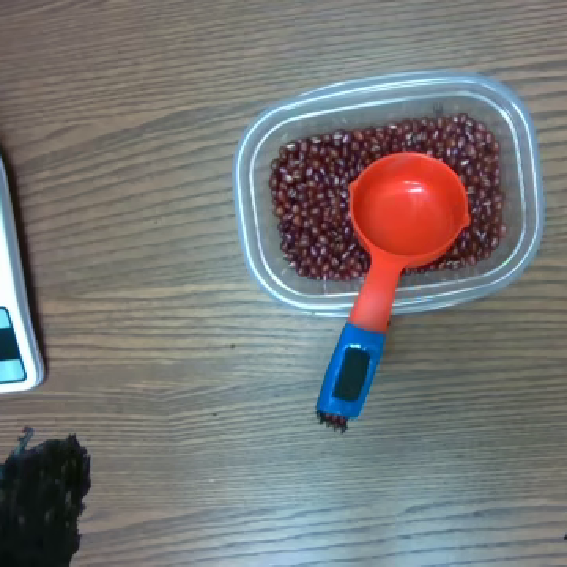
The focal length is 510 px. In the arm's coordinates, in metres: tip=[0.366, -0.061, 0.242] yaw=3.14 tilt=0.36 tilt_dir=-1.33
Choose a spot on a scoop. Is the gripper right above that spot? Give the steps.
Scoop: pixel (402, 221)
Where the gripper would land: (372, 324)
Error right in the picture ≈ 0.015 m
Error up in the picture ≈ 0.053 m
Picture right, in the arm's axes = (cos(yaw), sin(yaw)) = (cos(3.14), sin(3.14)) = (-1.000, 0.002)
Picture up, in the arm's axes = (-sin(yaw), cos(yaw)) = (-0.002, -1.000)
Move = error right × picture right + error up × picture up = 0.015 × (-1.000, 0.002) + 0.053 × (-0.002, -1.000) = (-0.015, -0.053) m
New position = tip + move = (0.366, -0.061) + (-0.015, -0.053) = (0.351, -0.114) m
Length of the move = √((-0.015)² + (-0.053)²) = 0.055 m
Lined up (within 0.02 m)? 0.055 ≥ 0.02, so no
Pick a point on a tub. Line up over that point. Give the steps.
Tub: pixel (254, 205)
Where the gripper would land: (372, 324)
Error right in the picture ≈ -0.064 m
Error up in the picture ≈ 0.061 m
Picture right, in the arm's axes = (cos(yaw), sin(yaw)) = (cos(3.14), sin(3.14)) = (-1.000, 0.002)
Picture up, in the arm's axes = (-sin(yaw), cos(yaw)) = (-0.002, -1.000)
Move = error right × picture right + error up × picture up = -0.064 × (-1.000, 0.002) + 0.061 × (-0.002, -1.000) = (0.064, -0.061) m
New position = tip + move = (0.366, -0.061) + (0.064, -0.061) = (0.430, -0.122) m
Length of the move = √(0.064² + (-0.061)²) = 0.088 m
Lined up before the move (within 0.02 m)? 0.088 ≥ 0.02, so no
